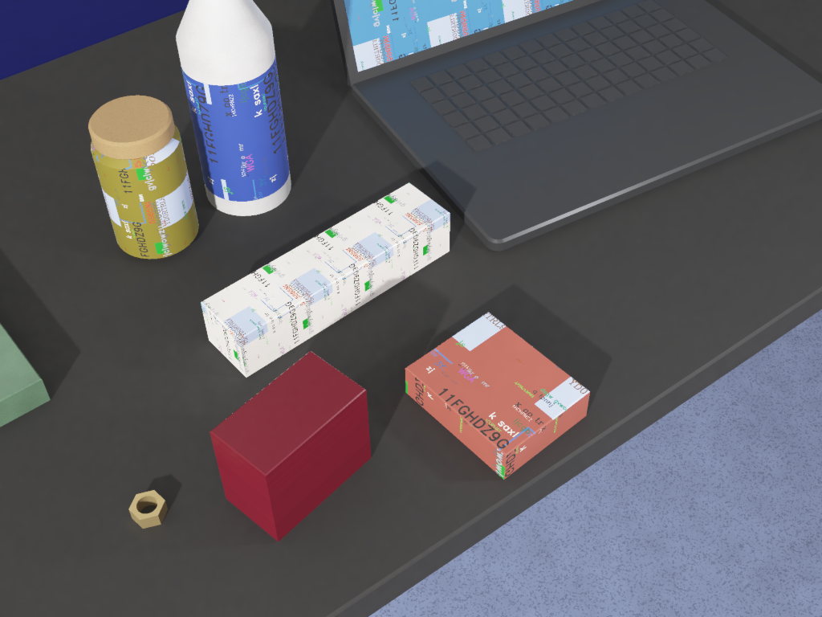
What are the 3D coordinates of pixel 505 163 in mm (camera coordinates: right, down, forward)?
(76, -117, 894)

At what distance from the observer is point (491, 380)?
721 mm

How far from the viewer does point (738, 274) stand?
0.821 metres

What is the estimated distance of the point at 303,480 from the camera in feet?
2.158

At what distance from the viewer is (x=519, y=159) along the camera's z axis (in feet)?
2.944

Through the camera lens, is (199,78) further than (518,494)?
Yes

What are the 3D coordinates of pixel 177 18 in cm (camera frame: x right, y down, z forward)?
(-22.5, -27.9, 107.0)

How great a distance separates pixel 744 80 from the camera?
966 millimetres

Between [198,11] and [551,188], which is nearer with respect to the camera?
[198,11]

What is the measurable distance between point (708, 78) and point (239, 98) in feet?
1.388

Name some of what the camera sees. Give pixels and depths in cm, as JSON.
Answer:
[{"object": "jar", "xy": [144, 176], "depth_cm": 77.7}]

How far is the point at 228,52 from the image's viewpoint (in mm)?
768

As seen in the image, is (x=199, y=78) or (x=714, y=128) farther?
(x=714, y=128)

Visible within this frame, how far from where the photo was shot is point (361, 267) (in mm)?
778

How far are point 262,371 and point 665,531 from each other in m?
1.103

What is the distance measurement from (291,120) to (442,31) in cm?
16.0

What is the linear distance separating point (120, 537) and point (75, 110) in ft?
1.461

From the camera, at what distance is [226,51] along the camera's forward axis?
0.767 metres
